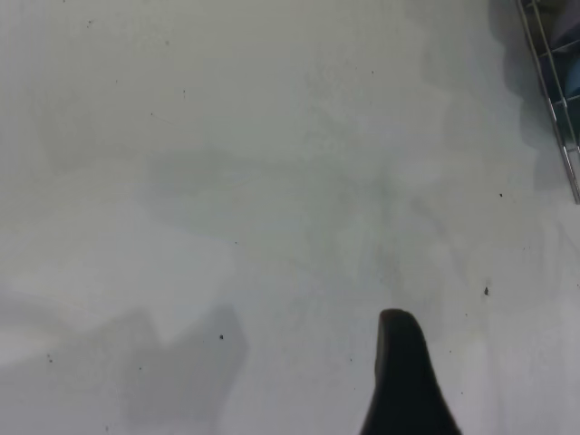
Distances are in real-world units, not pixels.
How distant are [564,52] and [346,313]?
27.0 centimetres

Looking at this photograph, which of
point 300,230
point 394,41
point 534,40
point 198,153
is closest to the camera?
point 198,153

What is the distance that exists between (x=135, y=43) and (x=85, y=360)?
0.367ft

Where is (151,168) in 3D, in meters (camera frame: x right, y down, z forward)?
(-0.052, -0.020, 0.199)

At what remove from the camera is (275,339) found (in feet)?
0.72

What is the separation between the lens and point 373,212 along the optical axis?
26.9 centimetres

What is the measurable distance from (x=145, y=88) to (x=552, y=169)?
0.30 m

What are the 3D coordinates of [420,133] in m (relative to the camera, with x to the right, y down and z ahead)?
(0.067, -0.049, 0.303)

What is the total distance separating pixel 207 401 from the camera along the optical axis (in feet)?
0.65

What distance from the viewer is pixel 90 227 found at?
0.596ft

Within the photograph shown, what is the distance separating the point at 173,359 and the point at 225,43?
4.99 inches

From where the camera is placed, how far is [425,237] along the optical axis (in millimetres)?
292

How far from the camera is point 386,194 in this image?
0.28m

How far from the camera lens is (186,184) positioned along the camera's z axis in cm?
20.6

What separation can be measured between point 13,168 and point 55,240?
0.082 feet

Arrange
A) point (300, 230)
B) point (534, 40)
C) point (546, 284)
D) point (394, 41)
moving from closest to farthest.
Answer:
point (300, 230), point (394, 41), point (546, 284), point (534, 40)

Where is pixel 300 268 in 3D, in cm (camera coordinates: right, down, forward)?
(0.2, 1.9, 23.4)

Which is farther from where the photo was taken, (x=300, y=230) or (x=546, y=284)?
(x=546, y=284)

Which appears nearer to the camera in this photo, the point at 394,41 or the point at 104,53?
the point at 104,53

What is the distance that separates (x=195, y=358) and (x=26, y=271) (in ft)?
0.21

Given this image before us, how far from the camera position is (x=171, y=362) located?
192mm

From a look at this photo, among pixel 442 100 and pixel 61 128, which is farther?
pixel 442 100

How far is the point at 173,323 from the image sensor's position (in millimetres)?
194
